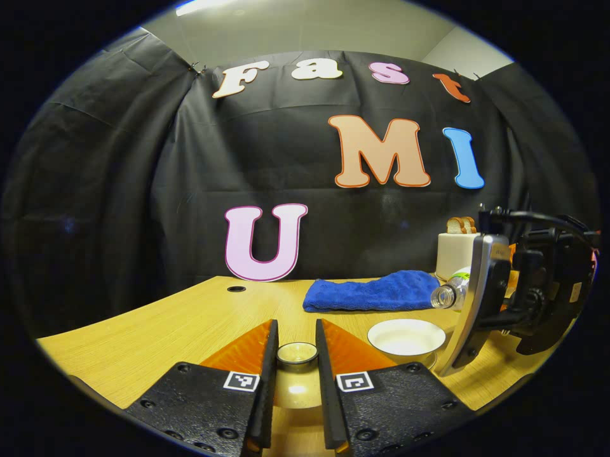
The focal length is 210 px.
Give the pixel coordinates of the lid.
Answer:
(297, 353)

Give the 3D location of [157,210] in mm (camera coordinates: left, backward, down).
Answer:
(502, -565, -73)

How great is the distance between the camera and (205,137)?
68.6cm

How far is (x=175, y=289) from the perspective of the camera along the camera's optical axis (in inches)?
23.39

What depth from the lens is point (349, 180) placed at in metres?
0.671

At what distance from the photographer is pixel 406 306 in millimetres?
340

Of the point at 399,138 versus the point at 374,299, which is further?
the point at 399,138

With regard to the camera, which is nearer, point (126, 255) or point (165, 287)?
point (126, 255)

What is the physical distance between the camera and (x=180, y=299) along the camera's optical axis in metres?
0.398

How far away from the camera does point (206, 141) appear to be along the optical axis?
2.253 feet

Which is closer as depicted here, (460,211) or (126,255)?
(126,255)

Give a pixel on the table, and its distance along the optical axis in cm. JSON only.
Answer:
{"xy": [159, 324], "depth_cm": 25.3}

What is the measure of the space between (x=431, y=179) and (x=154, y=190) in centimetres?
101.3

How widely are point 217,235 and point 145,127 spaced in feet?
1.862

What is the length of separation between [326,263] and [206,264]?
1.402ft

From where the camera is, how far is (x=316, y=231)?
0.685 meters

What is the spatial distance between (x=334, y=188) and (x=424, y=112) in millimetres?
629

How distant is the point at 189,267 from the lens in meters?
0.632

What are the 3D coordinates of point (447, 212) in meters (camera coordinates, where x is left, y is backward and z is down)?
(-0.547, -0.641, -0.069)
